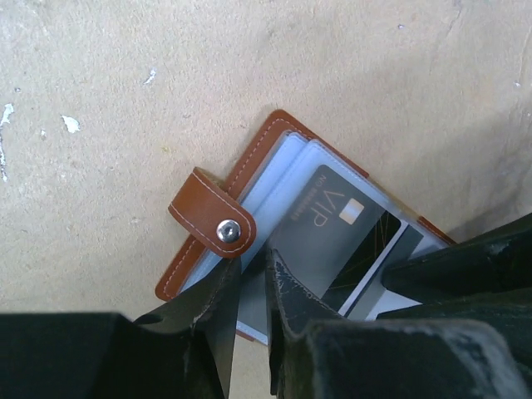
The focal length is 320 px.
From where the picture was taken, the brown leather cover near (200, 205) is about 13 cm away.
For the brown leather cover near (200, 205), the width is 2 cm.
